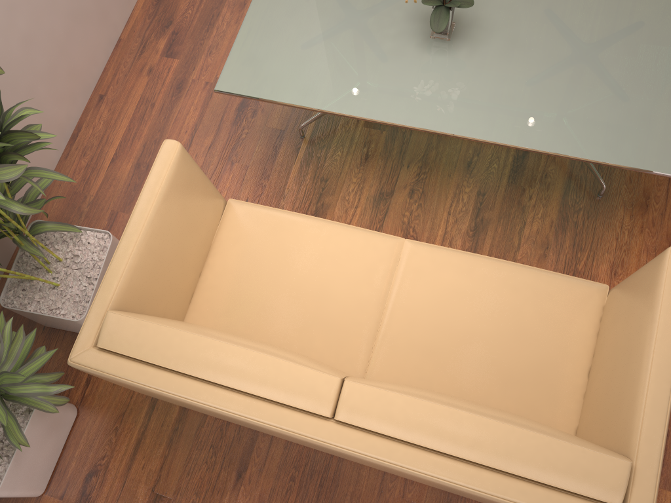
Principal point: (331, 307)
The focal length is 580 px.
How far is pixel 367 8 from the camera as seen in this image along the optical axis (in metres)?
2.42

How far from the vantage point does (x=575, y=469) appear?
1.53 m

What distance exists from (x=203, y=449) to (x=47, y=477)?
2.30 feet

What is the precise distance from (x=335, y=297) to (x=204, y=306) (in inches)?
20.8

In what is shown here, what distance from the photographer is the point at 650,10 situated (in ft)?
7.34

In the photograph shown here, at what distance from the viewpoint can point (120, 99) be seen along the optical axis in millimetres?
3168

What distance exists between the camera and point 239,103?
120 inches

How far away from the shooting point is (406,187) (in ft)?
9.09

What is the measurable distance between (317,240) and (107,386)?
4.02ft

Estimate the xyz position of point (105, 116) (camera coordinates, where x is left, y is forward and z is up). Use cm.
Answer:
(123, 315, 104)

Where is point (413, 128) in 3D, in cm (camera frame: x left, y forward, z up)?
(-32, 223, 69)

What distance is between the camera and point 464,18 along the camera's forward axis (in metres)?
2.34

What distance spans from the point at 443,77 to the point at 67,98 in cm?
200

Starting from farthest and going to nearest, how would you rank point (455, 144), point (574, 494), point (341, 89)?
point (455, 144)
point (341, 89)
point (574, 494)

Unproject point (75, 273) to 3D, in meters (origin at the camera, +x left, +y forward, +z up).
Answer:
(1.12, 2.54, 0.15)

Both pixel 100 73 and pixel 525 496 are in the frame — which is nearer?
pixel 525 496

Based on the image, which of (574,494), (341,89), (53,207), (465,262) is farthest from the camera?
(53,207)

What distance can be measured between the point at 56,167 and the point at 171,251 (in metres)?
1.41

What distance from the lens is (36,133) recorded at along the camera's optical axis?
2.01m

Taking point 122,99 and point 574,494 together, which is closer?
point 574,494

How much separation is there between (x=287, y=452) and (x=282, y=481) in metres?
0.12

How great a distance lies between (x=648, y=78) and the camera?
2.15 meters

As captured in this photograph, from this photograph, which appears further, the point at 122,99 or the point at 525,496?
the point at 122,99
